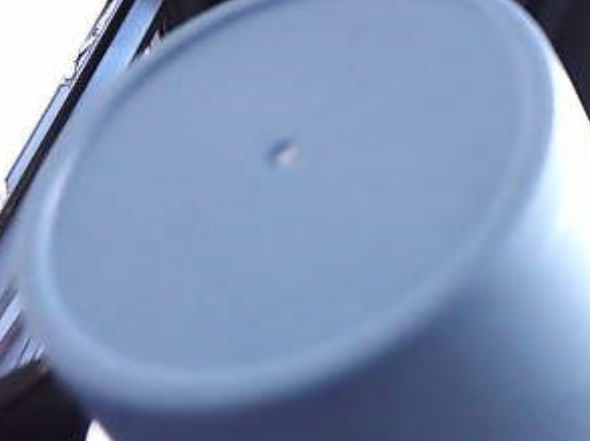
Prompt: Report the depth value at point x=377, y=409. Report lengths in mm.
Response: 78 mm

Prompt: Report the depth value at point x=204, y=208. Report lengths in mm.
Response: 92 mm

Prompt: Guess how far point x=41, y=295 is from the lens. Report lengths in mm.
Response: 92 mm

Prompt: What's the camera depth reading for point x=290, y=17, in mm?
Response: 105 mm

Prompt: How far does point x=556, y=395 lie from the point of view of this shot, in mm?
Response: 84 mm

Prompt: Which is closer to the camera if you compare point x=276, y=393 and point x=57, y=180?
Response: point x=276, y=393

